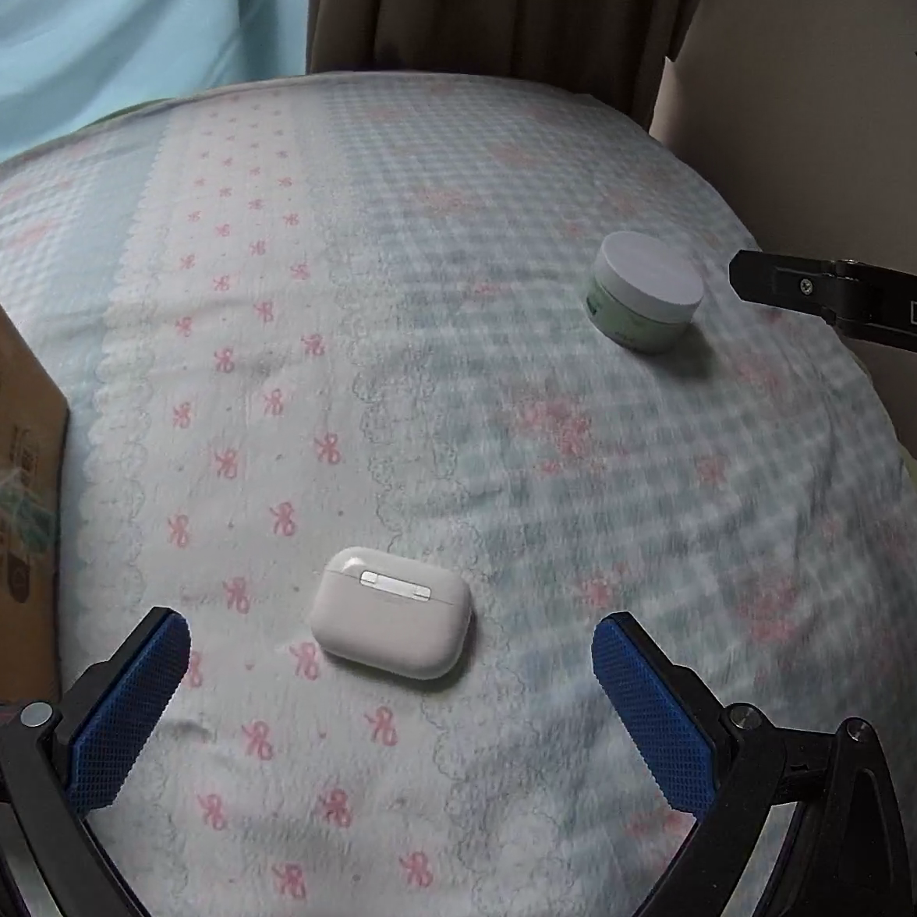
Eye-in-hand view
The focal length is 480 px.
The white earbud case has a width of 0.058 m.
